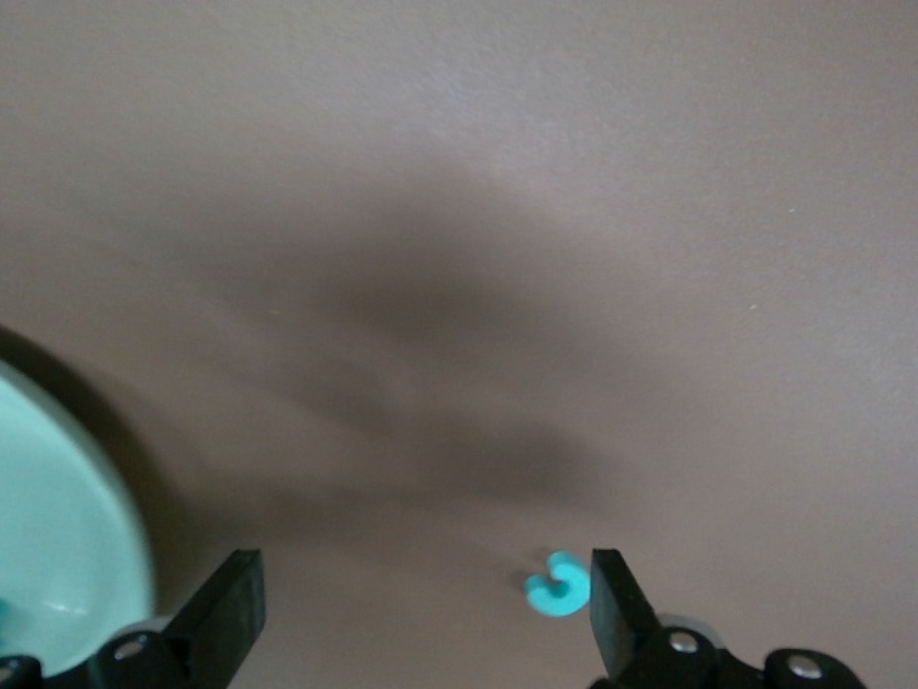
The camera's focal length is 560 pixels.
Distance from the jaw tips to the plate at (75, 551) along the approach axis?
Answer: Approximately 4 cm.
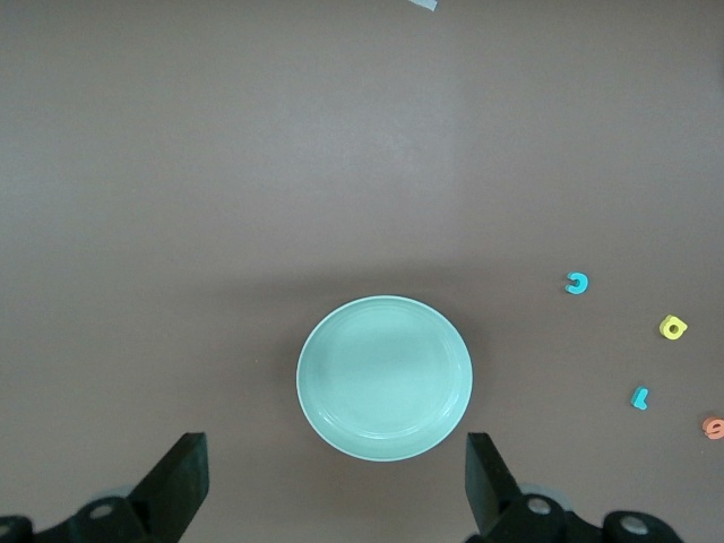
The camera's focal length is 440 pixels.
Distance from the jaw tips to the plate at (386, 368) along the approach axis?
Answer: Approximately 34 cm.
